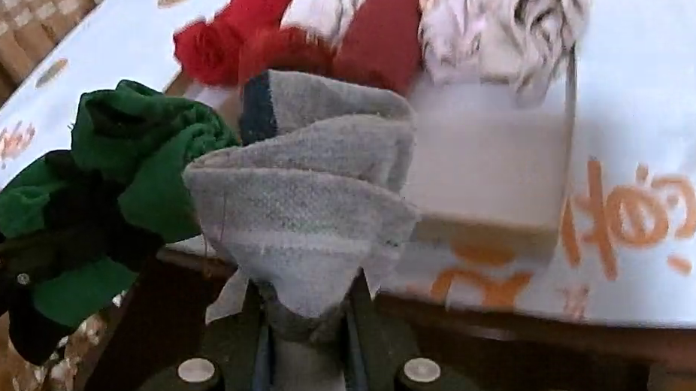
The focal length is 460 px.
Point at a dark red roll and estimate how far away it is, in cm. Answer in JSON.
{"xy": [290, 49], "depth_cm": 32.7}
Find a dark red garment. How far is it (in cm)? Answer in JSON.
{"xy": [378, 52], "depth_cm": 28.9}
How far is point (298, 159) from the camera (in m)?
0.100
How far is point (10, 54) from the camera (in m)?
1.251
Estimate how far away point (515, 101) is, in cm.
28.2
